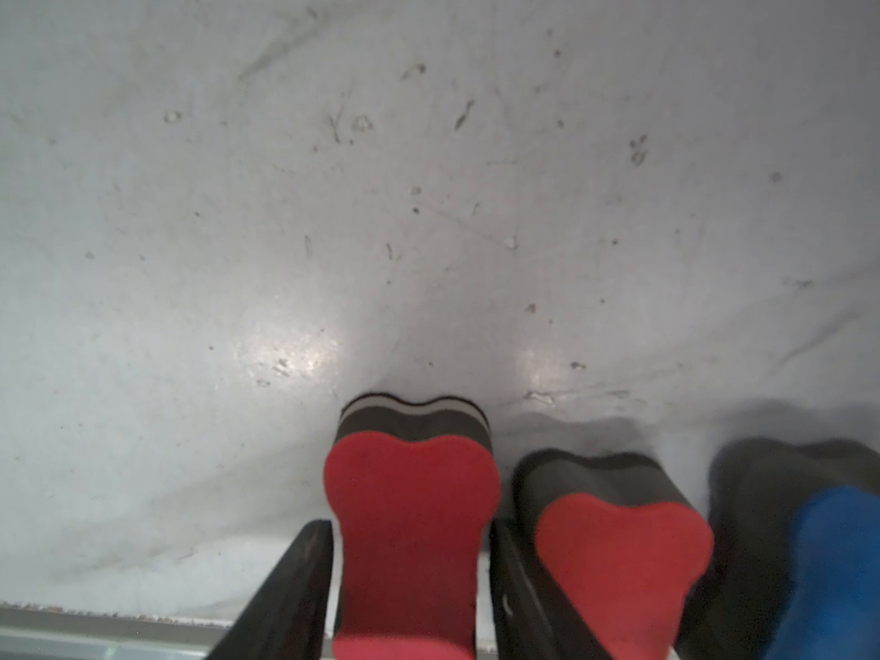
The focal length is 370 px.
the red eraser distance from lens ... 8 centimetres
